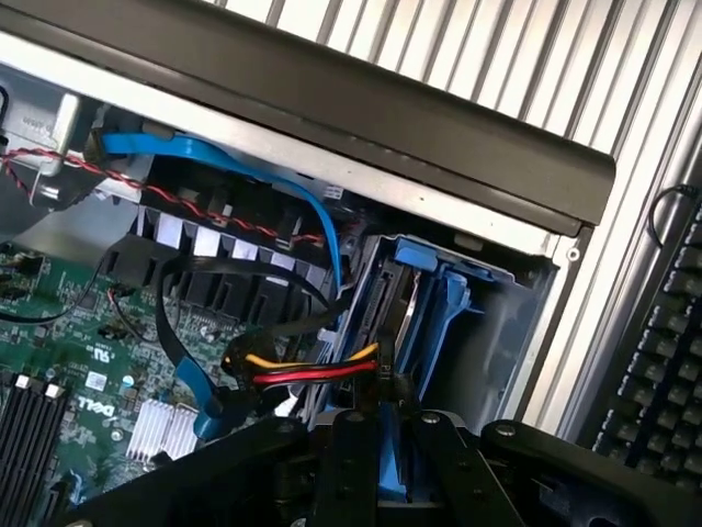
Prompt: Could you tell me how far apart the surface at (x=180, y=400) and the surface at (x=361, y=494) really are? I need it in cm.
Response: 27.8 cm

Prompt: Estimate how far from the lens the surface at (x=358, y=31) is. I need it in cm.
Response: 32.5 cm

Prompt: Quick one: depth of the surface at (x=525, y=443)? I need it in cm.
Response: 9.9 cm

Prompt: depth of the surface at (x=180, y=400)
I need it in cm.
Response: 31.4 cm

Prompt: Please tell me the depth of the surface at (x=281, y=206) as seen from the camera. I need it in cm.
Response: 22.3 cm

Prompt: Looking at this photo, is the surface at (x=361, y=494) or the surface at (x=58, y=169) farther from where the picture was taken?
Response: the surface at (x=58, y=169)

